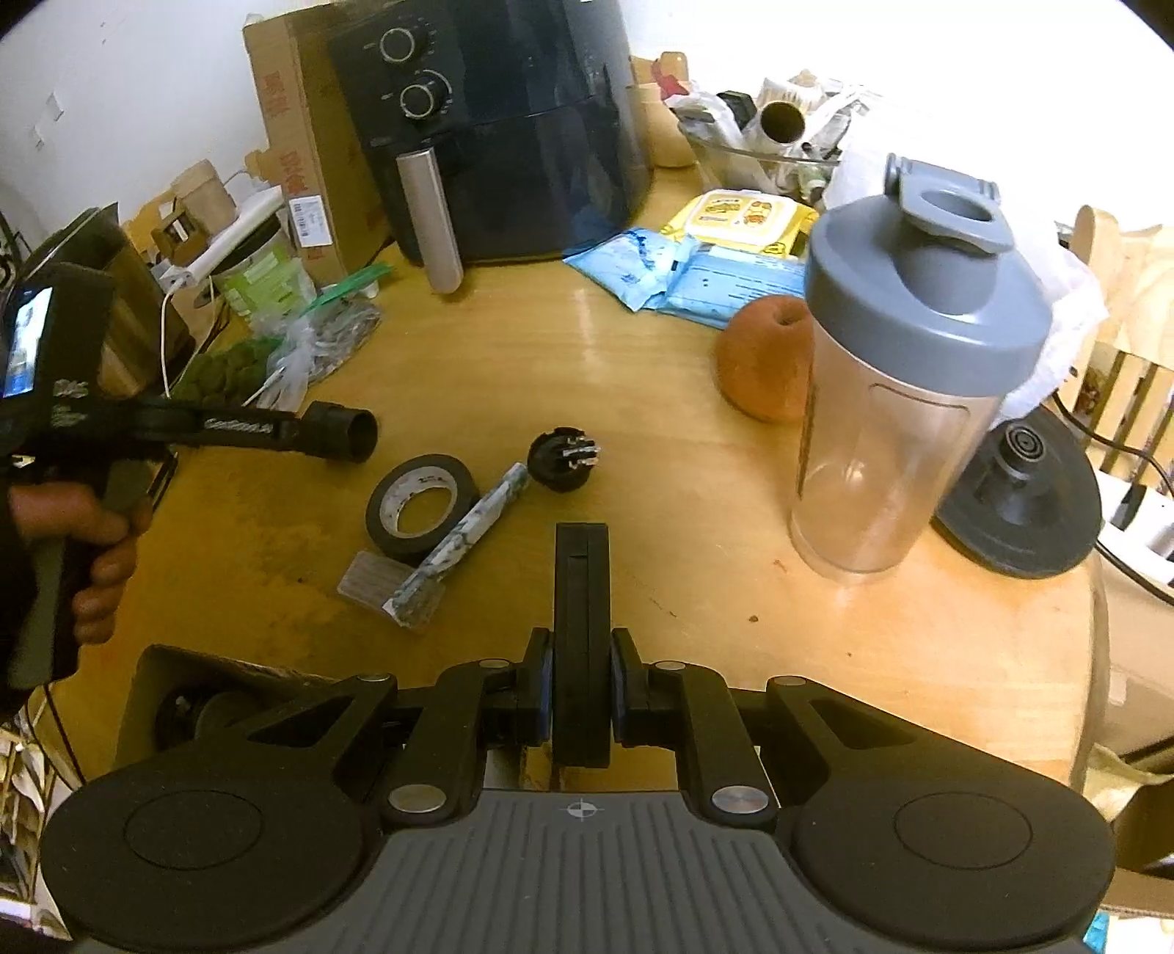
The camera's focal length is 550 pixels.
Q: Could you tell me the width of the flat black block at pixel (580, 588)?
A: 1.3 centimetres
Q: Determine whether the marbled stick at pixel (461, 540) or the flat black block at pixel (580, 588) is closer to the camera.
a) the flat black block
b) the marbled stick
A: a) the flat black block
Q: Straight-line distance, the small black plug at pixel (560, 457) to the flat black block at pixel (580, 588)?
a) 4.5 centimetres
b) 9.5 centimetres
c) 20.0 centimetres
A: c) 20.0 centimetres
